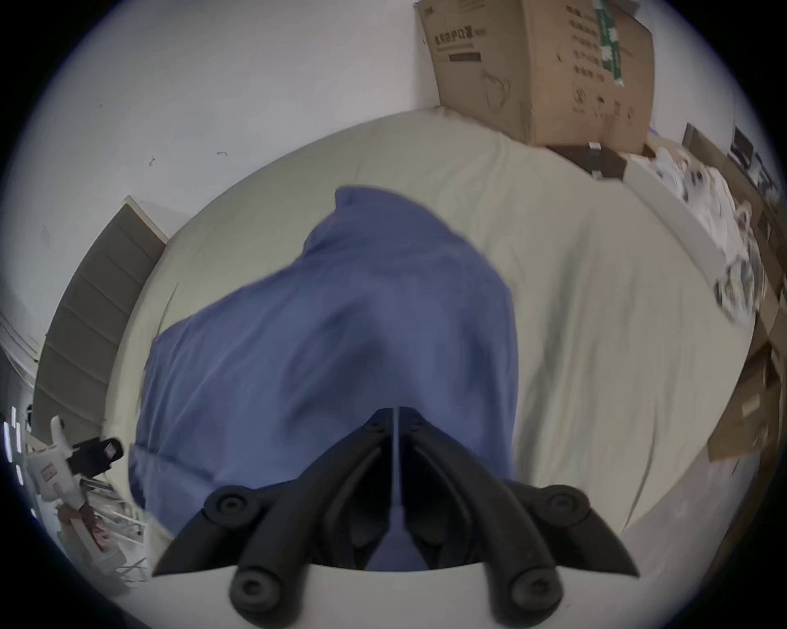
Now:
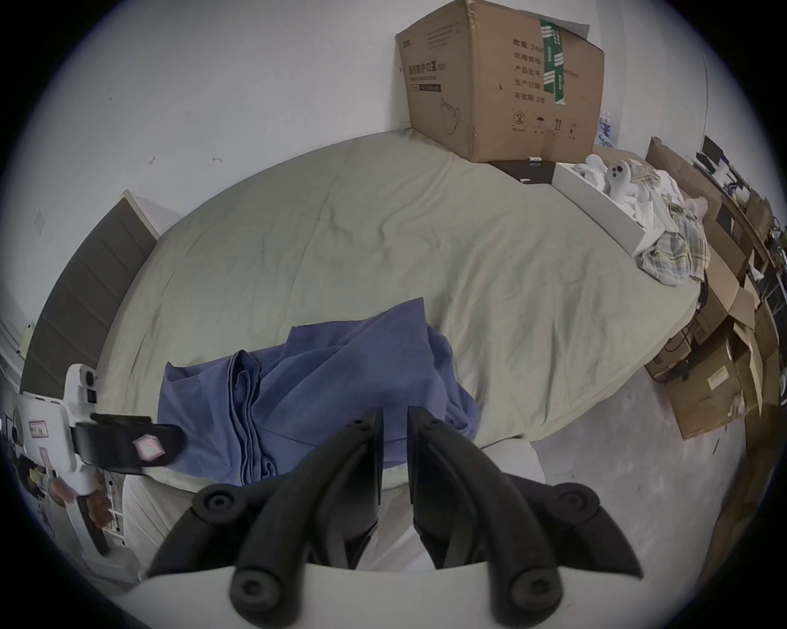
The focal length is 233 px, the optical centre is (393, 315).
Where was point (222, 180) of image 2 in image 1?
[230, 176]
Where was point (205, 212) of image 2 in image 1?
[212, 213]
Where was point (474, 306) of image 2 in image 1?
[580, 386]
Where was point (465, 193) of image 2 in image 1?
[537, 190]
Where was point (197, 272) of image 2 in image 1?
[197, 295]
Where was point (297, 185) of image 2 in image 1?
[312, 177]
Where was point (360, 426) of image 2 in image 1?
on the gripper
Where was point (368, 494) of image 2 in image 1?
on the gripper
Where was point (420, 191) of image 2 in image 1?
[477, 184]
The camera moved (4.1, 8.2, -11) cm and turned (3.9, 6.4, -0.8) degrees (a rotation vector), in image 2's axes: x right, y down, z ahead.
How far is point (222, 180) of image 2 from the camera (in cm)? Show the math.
Match in image 1: (230, 176)
Lens distortion: too large to triangulate
Depth by eye ≈ 80.6 cm
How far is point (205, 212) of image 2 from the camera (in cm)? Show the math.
Match in image 1: (212, 213)
Lens distortion: too large to triangulate
Depth by eye ≈ 71.2 cm
